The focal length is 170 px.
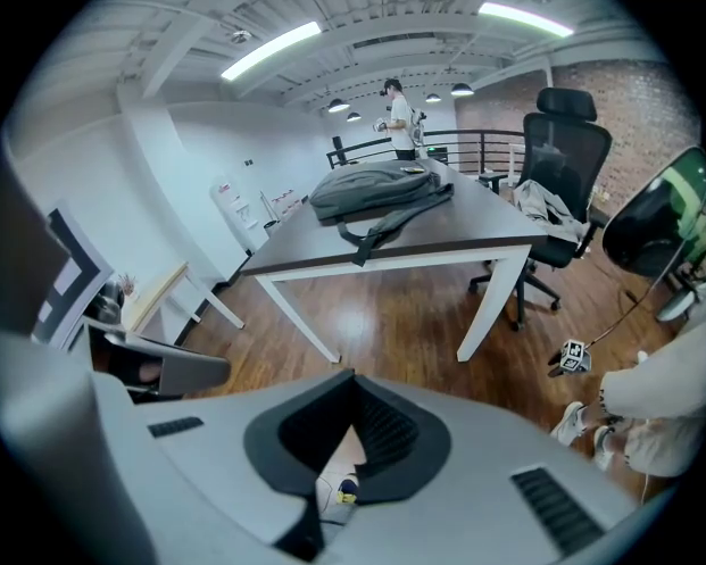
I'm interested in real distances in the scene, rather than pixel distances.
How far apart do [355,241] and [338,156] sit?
12.883 feet

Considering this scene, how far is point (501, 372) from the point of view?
64.1cm

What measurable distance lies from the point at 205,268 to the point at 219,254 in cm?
28.3

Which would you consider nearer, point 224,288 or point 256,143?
point 224,288

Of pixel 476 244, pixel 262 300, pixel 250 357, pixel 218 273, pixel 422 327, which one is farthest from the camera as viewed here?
pixel 218 273

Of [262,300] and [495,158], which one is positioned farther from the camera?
[495,158]

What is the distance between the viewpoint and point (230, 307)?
65.87 inches

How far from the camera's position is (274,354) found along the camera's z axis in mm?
1108

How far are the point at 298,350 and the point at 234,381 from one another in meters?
0.57

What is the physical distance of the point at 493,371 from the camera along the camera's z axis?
0.66m

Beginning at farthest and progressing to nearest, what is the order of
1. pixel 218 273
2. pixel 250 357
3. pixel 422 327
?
pixel 218 273 → pixel 250 357 → pixel 422 327

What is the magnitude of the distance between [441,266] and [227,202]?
8.797 feet

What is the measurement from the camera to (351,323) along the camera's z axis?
44.60 inches

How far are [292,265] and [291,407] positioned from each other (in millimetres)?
384

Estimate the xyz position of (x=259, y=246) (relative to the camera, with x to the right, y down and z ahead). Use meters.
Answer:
(-1.424, -0.556, 2.399)

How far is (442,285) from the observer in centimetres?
114.4

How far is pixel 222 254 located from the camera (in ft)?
6.28

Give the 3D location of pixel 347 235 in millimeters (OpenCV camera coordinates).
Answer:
(-14, -112, 401)

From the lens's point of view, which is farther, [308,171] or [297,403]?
[308,171]

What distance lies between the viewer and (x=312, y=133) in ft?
13.69

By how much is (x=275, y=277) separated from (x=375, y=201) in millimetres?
377

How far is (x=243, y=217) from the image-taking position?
2.13 meters

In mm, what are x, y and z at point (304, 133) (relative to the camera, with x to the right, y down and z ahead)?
(-1407, -4284, 3902)
